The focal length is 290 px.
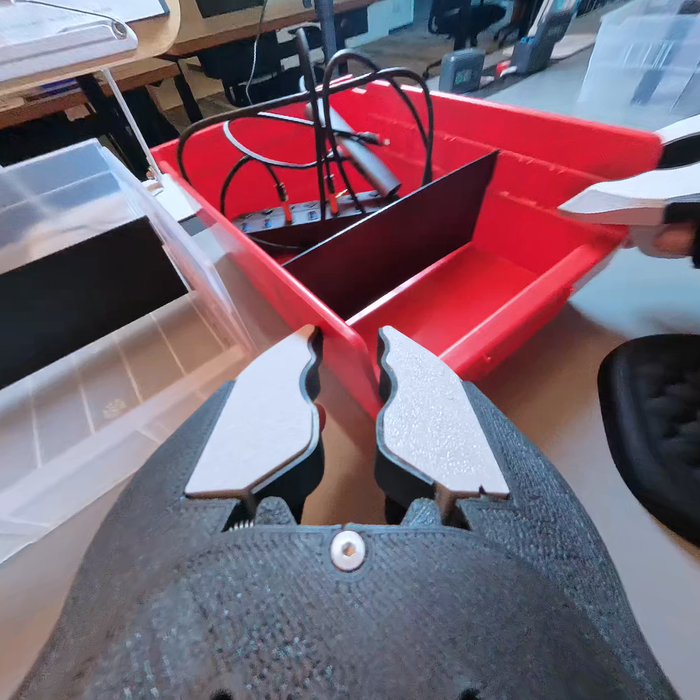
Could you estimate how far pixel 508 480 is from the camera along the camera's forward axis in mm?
65

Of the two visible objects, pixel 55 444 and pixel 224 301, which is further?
pixel 55 444

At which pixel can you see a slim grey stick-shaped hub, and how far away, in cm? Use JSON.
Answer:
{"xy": [363, 159], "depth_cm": 24.4}

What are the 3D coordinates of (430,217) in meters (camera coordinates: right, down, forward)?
(0.059, -0.097, 0.215)

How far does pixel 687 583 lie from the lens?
13.0 cm

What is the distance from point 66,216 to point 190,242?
281mm

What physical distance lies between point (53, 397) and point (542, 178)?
0.404 meters

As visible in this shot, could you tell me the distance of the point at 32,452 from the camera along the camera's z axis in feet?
0.675

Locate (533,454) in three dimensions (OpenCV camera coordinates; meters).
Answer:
(0.044, 0.025, 0.071)

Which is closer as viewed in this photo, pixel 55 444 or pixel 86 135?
pixel 55 444

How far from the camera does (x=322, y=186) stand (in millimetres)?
221

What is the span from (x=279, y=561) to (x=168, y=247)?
24.9cm

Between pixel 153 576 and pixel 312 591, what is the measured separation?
0.028m

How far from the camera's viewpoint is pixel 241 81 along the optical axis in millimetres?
1740

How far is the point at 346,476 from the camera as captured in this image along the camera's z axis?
0.569 ft

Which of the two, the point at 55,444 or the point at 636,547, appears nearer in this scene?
the point at 636,547

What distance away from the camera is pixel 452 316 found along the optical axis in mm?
228

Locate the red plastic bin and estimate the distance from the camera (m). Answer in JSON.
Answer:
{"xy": [530, 125], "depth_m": 0.199}

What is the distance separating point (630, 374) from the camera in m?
0.173

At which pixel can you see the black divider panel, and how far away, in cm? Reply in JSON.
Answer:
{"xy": [397, 234], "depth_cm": 20.5}
